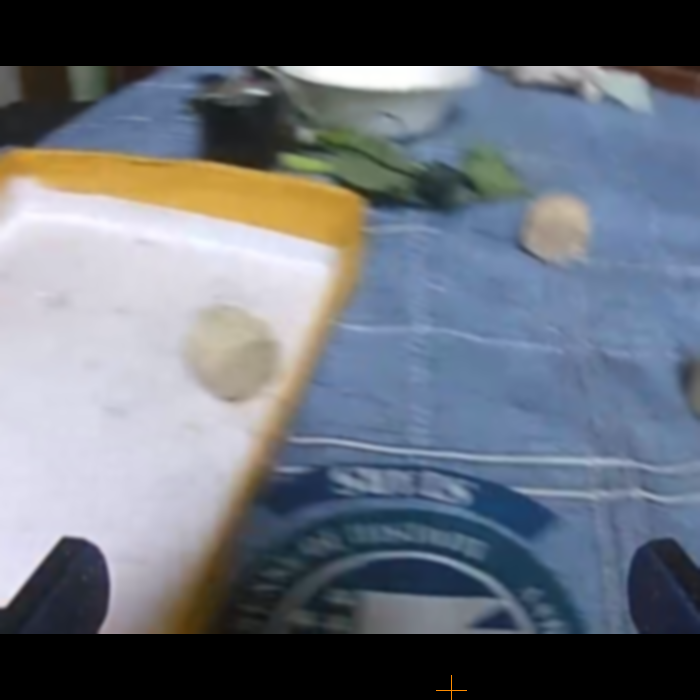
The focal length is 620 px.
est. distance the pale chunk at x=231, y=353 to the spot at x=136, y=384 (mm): 51
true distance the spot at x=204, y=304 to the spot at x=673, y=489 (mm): 222
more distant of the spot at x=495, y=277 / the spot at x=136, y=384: spot at x=495, y=277
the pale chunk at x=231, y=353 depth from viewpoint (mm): 228
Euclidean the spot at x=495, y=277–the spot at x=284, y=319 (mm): 113
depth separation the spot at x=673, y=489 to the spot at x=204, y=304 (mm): 71
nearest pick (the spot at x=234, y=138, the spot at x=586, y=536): spot at x=586, y=536
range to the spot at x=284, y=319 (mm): 285
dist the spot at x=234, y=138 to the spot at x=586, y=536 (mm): 311
